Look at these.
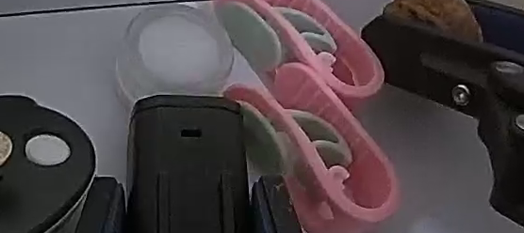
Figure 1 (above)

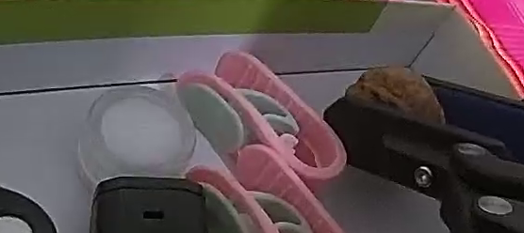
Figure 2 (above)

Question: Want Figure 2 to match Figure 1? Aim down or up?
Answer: Down.

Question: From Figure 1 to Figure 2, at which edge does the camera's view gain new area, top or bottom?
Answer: Top.

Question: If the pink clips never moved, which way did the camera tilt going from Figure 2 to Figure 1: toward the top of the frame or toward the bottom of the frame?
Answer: Toward the bottom of the frame.

